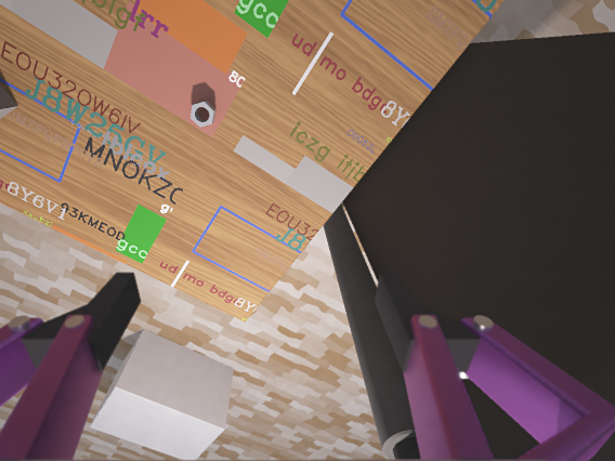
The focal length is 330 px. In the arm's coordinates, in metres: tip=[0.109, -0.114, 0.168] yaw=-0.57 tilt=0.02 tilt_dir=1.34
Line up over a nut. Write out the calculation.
Nut: at (197, 118)
Going straight down, the gripper lands at: (270, 145)
Offset right in the picture ≈ -0.065 m
Offset up in the picture ≈ 0.025 m
Picture right, in the arm's axes = (cos(yaw), sin(yaw)) = (cos(-0.57), sin(-0.57)) = (0.842, -0.540)
Picture up, in the arm's axes = (-sin(yaw), cos(yaw)) = (0.540, 0.842)
Move = offset right * picture right + offset up * picture up = -0.065 * (0.842, -0.540) + 0.025 * (0.540, 0.842) = (-0.041, 0.056) m
Goal = tip + move = (0.109, -0.114) + (-0.041, 0.056) = (0.068, -0.058) m
Length of the move = sqrt((-0.041)^2 + 0.056^2) = 0.069 m
Lined up before the move (within 0.02 m)? 0.069 >= 0.02, so no
